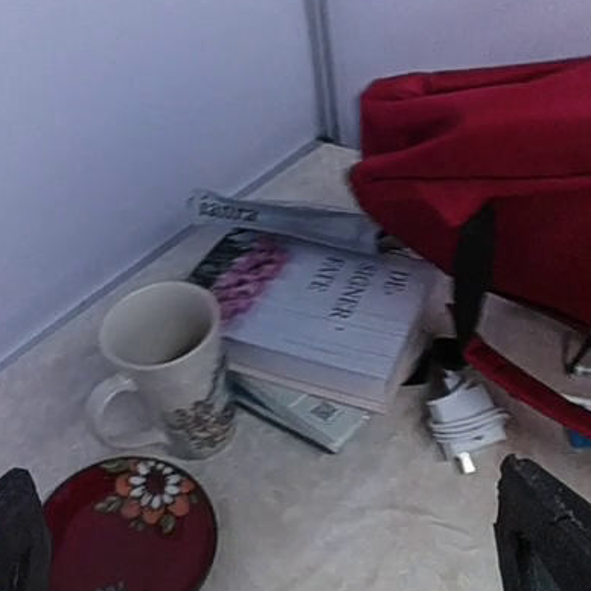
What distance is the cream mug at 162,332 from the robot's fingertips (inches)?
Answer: The gap from the gripper tips to the cream mug at 162,332 is around 13.8 inches.
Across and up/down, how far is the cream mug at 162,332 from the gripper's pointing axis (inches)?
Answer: Aligning the claw with the cream mug at 162,332 in the gripper's frame takes 3.3 inches left and 6.9 inches down.
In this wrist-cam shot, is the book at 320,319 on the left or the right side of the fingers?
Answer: Relative to the gripper, the book at 320,319 is on the right.
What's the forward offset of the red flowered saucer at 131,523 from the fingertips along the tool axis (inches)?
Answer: To be level with the red flowered saucer at 131,523, the gripper must still advance 7.2 inches.
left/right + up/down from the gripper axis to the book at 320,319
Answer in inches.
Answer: The sideways and vertical offset from the gripper's axis to the book at 320,319 is 1.9 inches right and 6.8 inches down.
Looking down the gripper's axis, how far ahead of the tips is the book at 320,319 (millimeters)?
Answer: Ignoring sideways offset, the book at 320,319 is ahead of the fingertips along the gripper's pointing direction by 307 millimeters.
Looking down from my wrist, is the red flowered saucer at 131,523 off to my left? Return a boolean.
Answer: True
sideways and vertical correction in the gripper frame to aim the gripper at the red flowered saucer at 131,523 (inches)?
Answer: Aligning the claw with the red flowered saucer at 131,523 in the gripper's own frame takes 4.2 inches left and 11.5 inches down.
